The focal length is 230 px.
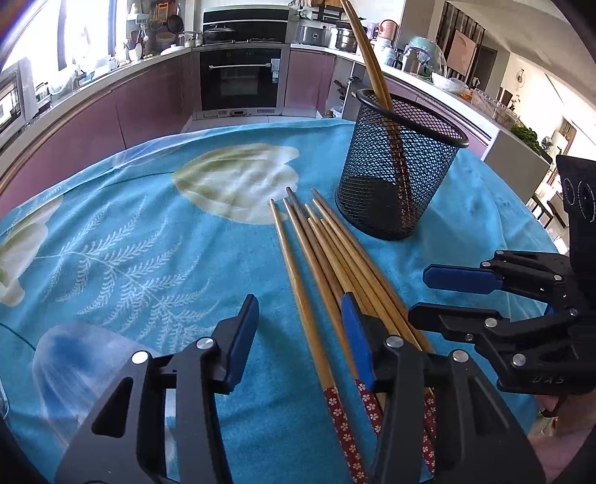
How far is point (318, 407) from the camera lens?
0.10 meters

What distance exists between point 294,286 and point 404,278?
3.23 inches

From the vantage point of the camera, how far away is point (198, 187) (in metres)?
0.19

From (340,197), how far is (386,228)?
1.83 inches

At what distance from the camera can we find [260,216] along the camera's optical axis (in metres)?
0.18

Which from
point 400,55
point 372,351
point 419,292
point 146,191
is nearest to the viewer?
point 372,351

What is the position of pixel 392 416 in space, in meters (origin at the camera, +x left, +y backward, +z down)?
(-0.024, -0.044, 0.046)

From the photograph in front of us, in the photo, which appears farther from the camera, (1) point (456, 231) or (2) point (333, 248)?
(1) point (456, 231)

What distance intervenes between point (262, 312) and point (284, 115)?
7.889ft

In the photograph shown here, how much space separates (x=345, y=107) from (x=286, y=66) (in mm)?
799

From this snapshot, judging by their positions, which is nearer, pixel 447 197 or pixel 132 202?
pixel 132 202

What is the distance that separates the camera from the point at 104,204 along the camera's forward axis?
0.530ft

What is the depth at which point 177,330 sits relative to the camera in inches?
4.45

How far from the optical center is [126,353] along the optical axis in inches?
3.76

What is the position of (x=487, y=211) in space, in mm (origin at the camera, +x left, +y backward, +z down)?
(-260, -237, -41)

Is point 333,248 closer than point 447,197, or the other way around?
point 333,248

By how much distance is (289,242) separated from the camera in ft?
0.54

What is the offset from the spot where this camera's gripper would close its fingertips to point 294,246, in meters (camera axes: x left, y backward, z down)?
(0.004, -0.033, -0.031)

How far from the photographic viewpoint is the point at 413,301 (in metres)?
0.14

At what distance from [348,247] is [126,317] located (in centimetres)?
16.2

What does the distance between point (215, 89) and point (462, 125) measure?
83.10 inches

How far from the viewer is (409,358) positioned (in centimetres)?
6.5

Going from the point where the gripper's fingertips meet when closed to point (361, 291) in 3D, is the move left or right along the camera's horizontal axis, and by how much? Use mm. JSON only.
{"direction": "right", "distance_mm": 39}

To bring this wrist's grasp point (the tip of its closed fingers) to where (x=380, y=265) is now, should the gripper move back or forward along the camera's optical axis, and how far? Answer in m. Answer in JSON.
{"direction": "forward", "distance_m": 0.031}

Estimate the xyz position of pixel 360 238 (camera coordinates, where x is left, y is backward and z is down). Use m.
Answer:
(-0.047, -0.177, -0.002)

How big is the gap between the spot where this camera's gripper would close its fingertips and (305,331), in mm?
19

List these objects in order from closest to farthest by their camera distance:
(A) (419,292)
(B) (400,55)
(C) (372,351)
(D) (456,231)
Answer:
(C) (372,351) → (A) (419,292) → (D) (456,231) → (B) (400,55)
